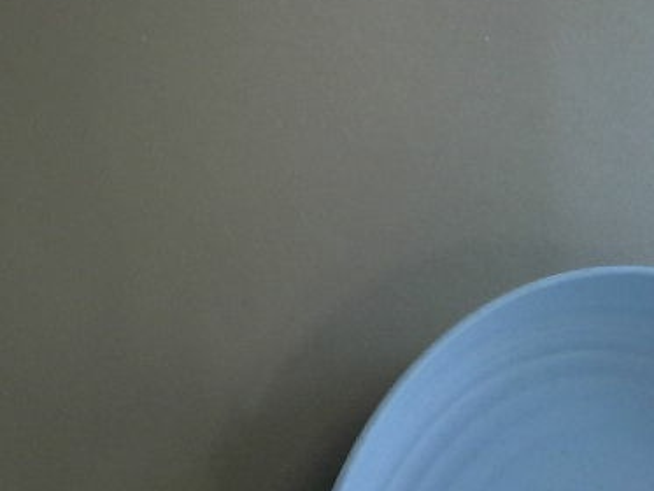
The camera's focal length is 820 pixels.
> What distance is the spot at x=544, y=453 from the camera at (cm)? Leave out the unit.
25.2
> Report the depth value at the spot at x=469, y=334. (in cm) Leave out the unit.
22.6
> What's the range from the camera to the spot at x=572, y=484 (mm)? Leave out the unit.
253
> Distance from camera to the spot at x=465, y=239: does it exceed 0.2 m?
Yes.
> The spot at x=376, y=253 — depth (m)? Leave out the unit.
0.256
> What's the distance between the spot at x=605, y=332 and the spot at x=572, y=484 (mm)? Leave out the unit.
47
